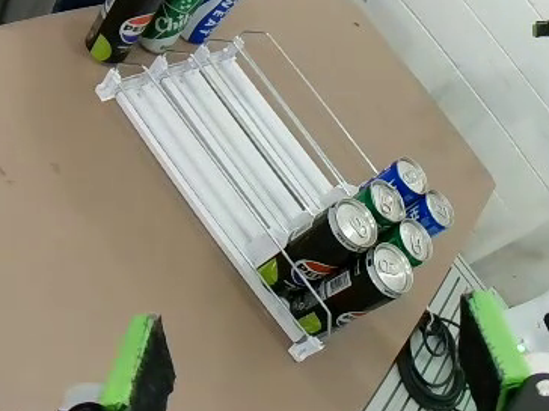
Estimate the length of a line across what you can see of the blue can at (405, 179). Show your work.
Real size ≈ 4.8 cm
Opposite edges: (391, 166), (420, 194)
Size in pixels = √((420 − 391)² + (194 − 166)²) = 40 px
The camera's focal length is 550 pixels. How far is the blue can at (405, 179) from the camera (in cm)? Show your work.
Distance from the camera = focal length × real size ÷ size in pixels = 550 × 4.8 ÷ 40 = 66.0 cm
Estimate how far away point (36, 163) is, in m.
0.48
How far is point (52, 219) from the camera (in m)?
0.47
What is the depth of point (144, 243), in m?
0.52
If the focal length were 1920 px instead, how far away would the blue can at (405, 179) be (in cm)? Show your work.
Distance from the camera = focal length × real size ÷ size in pixels = 1920 × 4.8 ÷ 40 = 230.4 cm
